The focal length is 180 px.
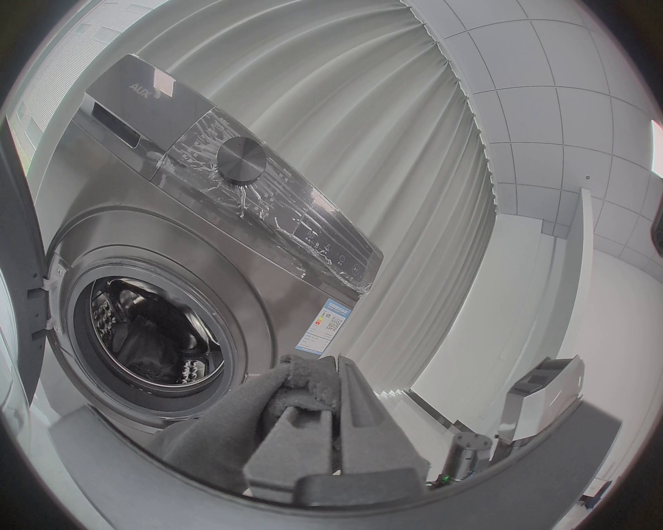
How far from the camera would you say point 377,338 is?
1.128 metres

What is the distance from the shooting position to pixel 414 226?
995mm

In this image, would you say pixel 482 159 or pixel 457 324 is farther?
pixel 457 324

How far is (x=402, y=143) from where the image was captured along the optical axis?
838mm

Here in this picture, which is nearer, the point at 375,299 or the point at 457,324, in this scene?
the point at 375,299

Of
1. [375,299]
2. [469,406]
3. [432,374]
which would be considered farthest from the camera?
[432,374]

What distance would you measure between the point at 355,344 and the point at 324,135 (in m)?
1.108

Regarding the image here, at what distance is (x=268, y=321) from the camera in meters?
0.263

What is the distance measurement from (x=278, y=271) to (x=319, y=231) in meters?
0.082

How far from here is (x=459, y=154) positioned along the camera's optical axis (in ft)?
3.613

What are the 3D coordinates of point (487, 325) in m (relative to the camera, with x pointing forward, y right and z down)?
(1.641, 1.857, 0.724)

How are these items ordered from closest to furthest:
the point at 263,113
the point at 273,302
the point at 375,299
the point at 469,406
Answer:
the point at 273,302 < the point at 263,113 < the point at 375,299 < the point at 469,406

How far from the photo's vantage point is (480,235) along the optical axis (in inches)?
66.76

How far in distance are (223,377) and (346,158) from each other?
2.788 ft

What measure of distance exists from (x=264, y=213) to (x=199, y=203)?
8.0 cm

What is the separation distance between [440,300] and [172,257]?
1799mm

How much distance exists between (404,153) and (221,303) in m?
1.071

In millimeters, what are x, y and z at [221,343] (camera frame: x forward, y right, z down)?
(233, -167, 120)

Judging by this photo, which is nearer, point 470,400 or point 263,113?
point 263,113

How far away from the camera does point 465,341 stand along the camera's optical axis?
68.24 inches

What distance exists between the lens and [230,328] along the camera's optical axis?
0.794ft

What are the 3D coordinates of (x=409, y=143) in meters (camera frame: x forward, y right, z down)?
(0.850, 0.443, -0.690)

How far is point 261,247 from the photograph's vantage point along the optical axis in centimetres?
22.6
